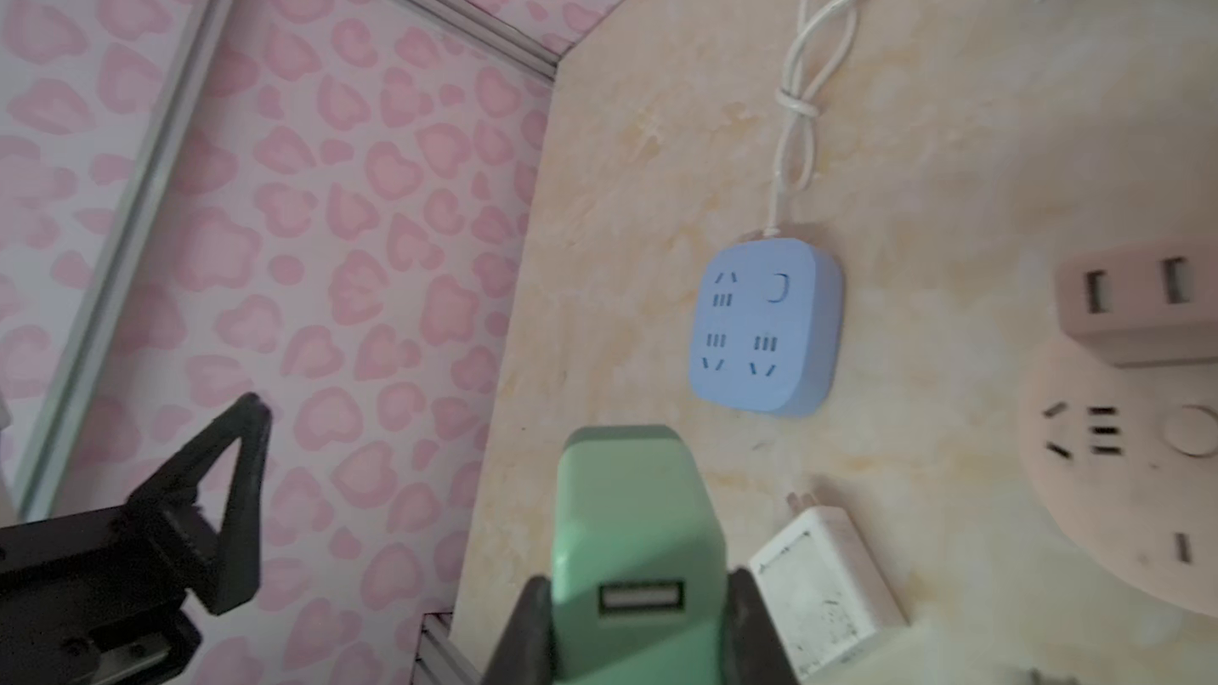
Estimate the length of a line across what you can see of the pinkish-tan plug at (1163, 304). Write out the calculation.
True span ≈ 3.9 cm
Edges: (1160, 241), (1167, 364)
Span in the image = √((1167 - 1160)² + (364 - 241)²) = 123 px
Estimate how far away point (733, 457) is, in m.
0.372
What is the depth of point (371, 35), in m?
0.748
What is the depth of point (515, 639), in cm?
7.4
